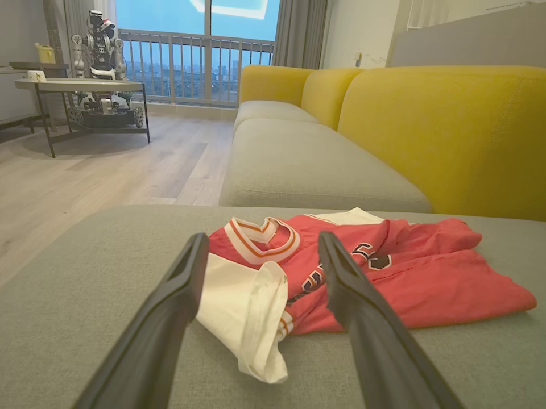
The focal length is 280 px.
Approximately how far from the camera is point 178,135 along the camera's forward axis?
2360 millimetres

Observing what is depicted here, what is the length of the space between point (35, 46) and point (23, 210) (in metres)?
2.091

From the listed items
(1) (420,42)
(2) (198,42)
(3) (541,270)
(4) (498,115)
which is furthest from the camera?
(2) (198,42)

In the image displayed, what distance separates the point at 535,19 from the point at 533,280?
0.878 metres

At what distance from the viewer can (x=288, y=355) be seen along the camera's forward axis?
9.72 inches

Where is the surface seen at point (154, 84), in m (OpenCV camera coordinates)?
(-1.413, -1.444, 3.223)

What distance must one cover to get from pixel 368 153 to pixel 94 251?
0.968 m

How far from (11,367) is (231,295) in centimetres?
19.4

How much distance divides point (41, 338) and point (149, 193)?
46.62 inches

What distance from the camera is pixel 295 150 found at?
3.244 feet

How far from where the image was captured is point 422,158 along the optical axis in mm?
817

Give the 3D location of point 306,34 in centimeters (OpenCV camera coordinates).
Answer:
(36.6, -184.3, 295.6)

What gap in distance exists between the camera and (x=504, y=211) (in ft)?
2.237

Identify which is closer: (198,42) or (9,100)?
(9,100)

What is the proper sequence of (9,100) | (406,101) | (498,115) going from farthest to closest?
(9,100), (406,101), (498,115)

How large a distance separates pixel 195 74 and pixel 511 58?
3.063m

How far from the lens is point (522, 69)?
2.066ft

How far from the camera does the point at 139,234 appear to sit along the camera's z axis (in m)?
0.406

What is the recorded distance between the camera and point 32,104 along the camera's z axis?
6.440ft

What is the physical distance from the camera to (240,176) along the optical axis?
2.495 feet

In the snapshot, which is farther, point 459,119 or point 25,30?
point 25,30

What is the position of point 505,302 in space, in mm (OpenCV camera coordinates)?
(246, 104, 299)

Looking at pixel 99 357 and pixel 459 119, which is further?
pixel 459 119
